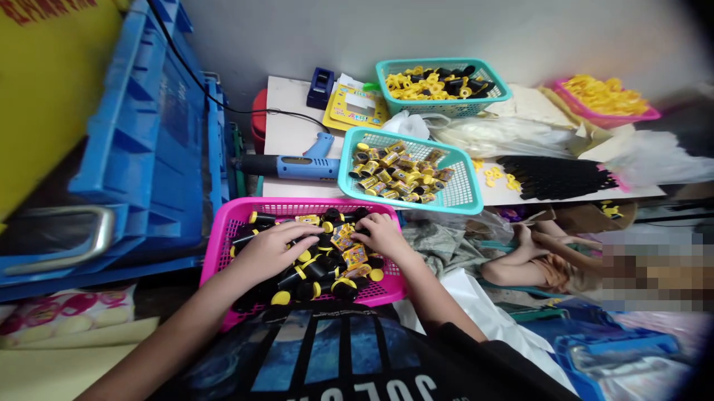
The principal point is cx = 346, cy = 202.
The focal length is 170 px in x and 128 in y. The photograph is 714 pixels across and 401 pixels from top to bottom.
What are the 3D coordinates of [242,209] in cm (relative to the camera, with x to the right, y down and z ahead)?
(-20.0, 1.8, 33.6)

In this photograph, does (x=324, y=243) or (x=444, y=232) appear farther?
(x=444, y=232)

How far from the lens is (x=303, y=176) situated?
0.39 metres

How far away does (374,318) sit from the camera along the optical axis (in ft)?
0.69

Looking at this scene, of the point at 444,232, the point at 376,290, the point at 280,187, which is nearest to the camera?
the point at 376,290

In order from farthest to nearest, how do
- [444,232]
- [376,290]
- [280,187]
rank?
[444,232]
[280,187]
[376,290]

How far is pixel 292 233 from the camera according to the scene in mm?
231

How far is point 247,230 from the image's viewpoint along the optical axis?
343 millimetres

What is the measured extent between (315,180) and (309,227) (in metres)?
0.19

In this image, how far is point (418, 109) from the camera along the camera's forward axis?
500 mm

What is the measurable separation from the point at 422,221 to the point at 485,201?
223 millimetres

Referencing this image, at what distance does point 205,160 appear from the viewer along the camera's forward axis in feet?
1.32

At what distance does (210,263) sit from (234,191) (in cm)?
41.7

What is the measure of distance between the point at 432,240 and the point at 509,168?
45.7cm

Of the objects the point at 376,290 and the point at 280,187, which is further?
the point at 280,187

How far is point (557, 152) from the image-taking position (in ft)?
2.13

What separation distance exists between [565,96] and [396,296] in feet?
3.43

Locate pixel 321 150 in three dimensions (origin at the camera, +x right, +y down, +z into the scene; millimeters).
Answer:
(-64, -176, 445)

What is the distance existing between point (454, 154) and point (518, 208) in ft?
1.82

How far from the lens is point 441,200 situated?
506 millimetres

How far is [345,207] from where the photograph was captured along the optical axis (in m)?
0.40

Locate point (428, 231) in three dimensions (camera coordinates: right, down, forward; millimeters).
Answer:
(311, 147, 669)
